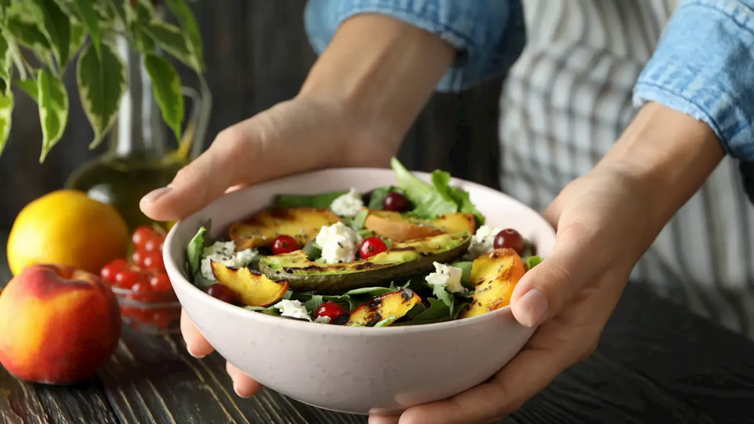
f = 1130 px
Work out how far the grilled avocado half at (366,268) is from the camera's viewpoint. In centimetres, please. -> 57.7 cm
From the ceramic bowl at (353,349), how far is the grilled peach slice at (280,226), in centimetres? -> 16.1 cm
What is the distance between the grilled avocado half at (366,268) and the salad in bowl at (363,257), measured point to point, in centimetres? -> 2.8 cm
Check which of the bowl of red currant at (145,285) and the ceramic bowl at (353,349) is farther from the camera. -> The bowl of red currant
Camera distance of the grilled peach slice at (280,226), in centimetres? -> 65.5 cm
Checking: how far is the salad in bowl at (363,257) from my camera right now, in centimetres? -> 60.5 cm
How far from the bowl of red currant at (145,285) is the surface at (619,222), in centimetres? -> 29.0 cm
